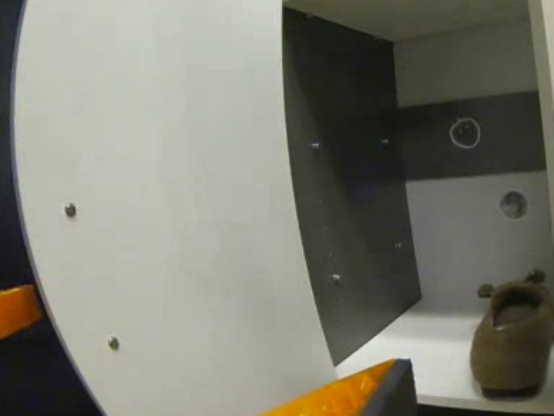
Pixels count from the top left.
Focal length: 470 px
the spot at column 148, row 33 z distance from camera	31 centimeters
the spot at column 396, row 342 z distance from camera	52 centimeters
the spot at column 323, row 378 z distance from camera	45 centimeters
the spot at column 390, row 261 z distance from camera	61 centimeters
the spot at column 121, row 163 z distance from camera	30 centimeters
